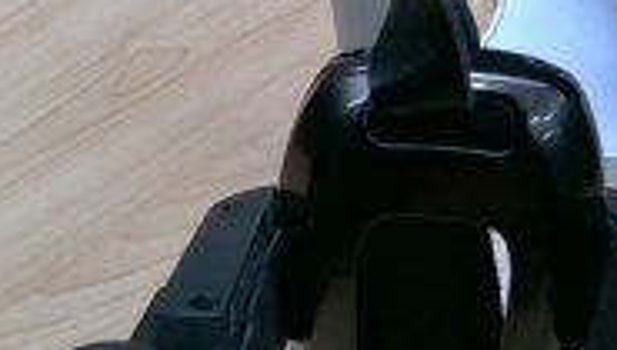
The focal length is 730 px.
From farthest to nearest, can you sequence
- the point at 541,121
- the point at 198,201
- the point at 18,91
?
the point at 18,91
the point at 198,201
the point at 541,121

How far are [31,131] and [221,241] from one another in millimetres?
193

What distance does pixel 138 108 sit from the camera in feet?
0.85

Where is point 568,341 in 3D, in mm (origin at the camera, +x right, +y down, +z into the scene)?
(37, 24, 99)

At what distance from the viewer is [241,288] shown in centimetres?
8.2

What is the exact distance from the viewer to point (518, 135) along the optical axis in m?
0.09

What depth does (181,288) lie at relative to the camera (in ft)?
0.26

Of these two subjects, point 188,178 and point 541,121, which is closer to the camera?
point 541,121

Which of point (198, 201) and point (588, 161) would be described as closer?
point (588, 161)

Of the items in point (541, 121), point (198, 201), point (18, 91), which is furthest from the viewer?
point (18, 91)

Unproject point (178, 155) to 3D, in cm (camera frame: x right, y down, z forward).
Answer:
(-4.4, -0.7, 25.0)

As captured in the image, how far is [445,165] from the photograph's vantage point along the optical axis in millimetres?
89

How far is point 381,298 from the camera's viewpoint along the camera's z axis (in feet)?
0.33

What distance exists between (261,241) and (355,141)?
18 millimetres

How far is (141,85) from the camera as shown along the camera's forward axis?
0.27 meters

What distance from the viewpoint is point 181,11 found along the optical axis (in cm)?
27.8

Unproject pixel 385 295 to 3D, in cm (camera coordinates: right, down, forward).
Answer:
(1.1, 1.7, 10.1)

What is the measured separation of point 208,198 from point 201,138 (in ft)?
0.08

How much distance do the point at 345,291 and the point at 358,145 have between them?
0.90 inches

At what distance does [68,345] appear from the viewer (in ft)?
0.74

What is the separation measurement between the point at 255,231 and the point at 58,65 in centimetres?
20.5

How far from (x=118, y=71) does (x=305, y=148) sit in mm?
191

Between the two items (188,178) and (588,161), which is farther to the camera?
(188,178)
